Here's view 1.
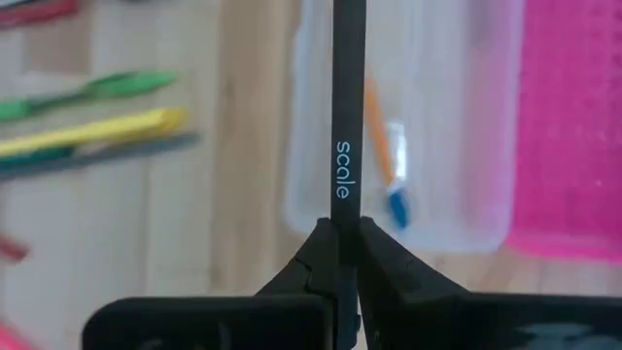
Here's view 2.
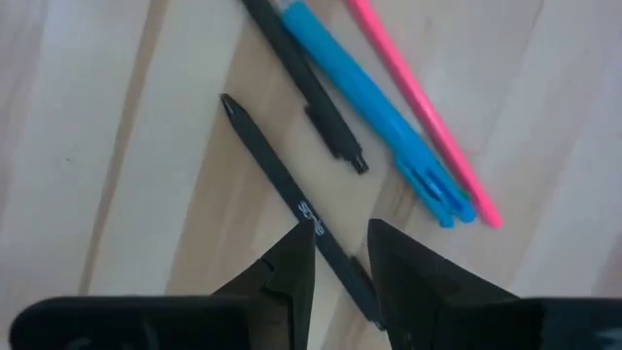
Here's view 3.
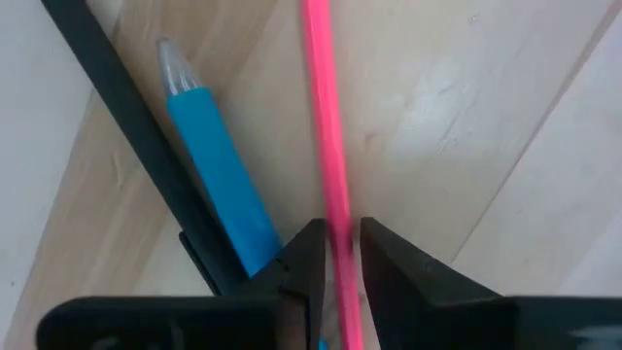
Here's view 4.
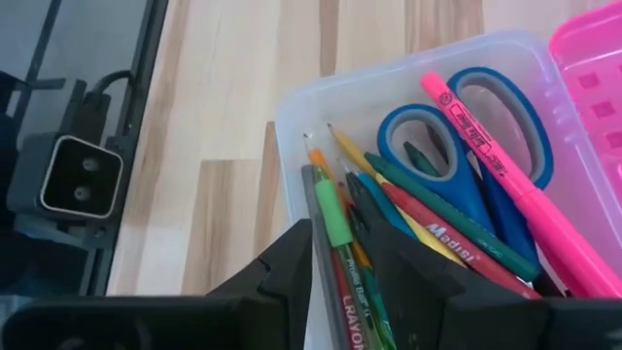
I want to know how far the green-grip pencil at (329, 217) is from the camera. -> 15.6 centimeters.
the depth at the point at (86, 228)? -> 20.9 centimeters.
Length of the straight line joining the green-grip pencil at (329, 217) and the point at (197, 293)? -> 9.5 centimeters.
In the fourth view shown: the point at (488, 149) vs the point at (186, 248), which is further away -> The point at (186, 248).
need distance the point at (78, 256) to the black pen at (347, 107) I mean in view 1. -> 21.7 centimeters.
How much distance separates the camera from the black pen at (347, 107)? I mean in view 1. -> 9.3 centimeters.
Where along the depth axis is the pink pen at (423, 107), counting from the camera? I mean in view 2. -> 15.5 centimeters.
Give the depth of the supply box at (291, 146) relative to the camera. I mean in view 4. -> 19.7 centimeters.
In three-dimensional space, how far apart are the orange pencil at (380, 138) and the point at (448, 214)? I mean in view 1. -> 7.0 centimeters.
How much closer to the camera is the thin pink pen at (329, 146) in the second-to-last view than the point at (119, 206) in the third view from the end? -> 6.7 centimeters.
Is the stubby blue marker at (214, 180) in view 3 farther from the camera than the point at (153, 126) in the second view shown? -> Nope.
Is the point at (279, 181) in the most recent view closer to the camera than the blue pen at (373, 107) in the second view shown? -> Nope.
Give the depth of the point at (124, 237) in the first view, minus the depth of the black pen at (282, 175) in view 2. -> 5.7 centimeters.
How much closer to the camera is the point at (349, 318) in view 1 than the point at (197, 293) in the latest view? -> 9.3 centimeters.
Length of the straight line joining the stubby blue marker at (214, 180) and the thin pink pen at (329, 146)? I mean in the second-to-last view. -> 3.4 centimeters.
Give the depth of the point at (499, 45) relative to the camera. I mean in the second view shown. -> 15.3 centimeters.
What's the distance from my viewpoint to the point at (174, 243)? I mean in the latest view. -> 19.8 centimeters.
